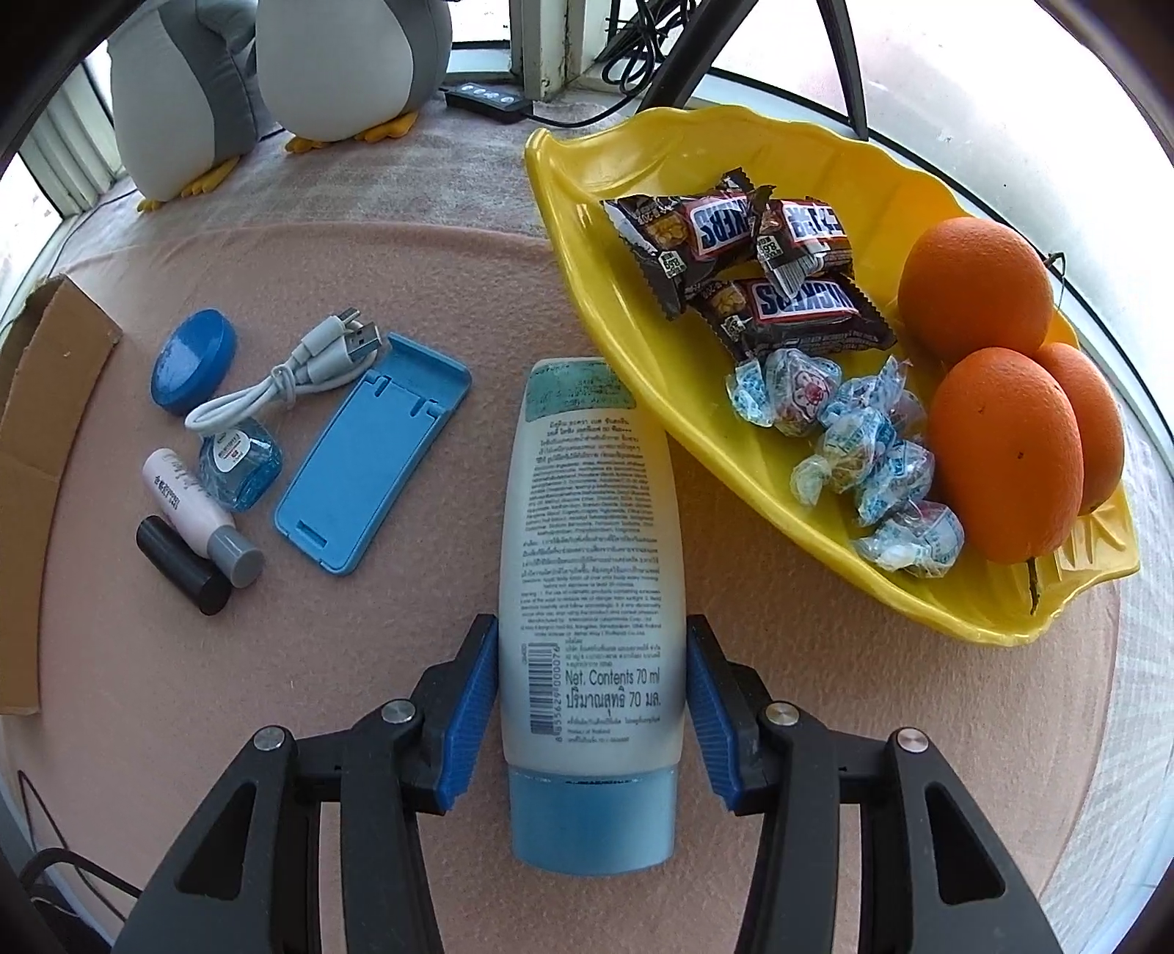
[INFO] width across the lotion tube: 4 cm
[INFO] the pink cloth distance to camera: 16 cm
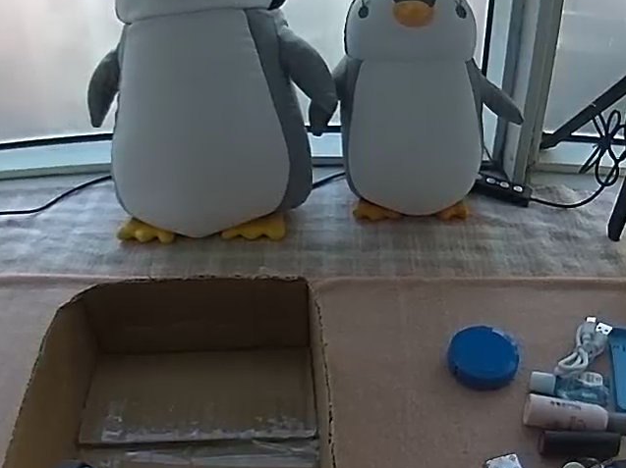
[INFO] width across the round blue tin: 5 cm
[INFO] the round blue tin distance to camera: 40 cm
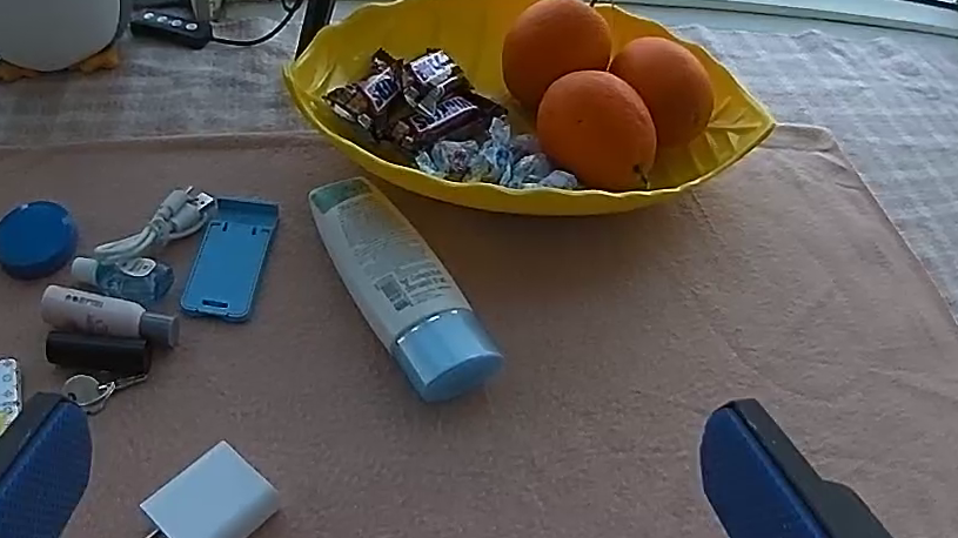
[INFO] width across the blue cap: 4 cm
[INFO] the blue phone stand distance to camera: 38 cm
